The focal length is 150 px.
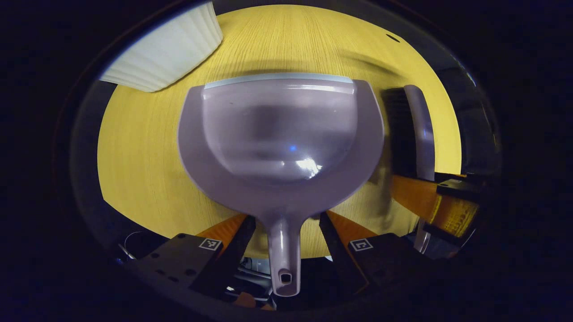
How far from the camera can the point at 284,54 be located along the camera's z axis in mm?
147
